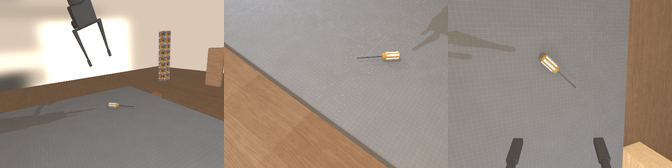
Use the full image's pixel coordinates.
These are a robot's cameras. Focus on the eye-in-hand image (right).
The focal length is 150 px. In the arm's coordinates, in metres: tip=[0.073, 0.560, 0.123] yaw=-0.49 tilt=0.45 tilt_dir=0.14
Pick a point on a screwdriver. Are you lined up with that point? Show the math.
Screwdriver: pixel (552, 66)
Spot straight below the gripper: (524, 90)
Gap right in the picture ≈ 0.062 m
Gap up in the picture ≈ 0.058 m
Picture right, in the arm's axes = (cos(yaw), sin(yaw)) = (cos(-0.49), sin(-0.49)) = (0.882, -0.471)
Picture up, in the arm's axes = (-sin(yaw), cos(yaw)) = (0.471, 0.882)
Move = gap right × picture right + gap up × picture up = 0.062 × (0.882, -0.471) + 0.058 × (0.471, 0.882) = (0.082, 0.022) m
New position = tip + move = (0.073, 0.560) + (0.082, 0.022) = (0.155, 0.582) m
Distance to move = √(0.082² + 0.022²) = 0.085 m
Lined up (within 0.02 m)? 0.085 ≥ 0.02, so no
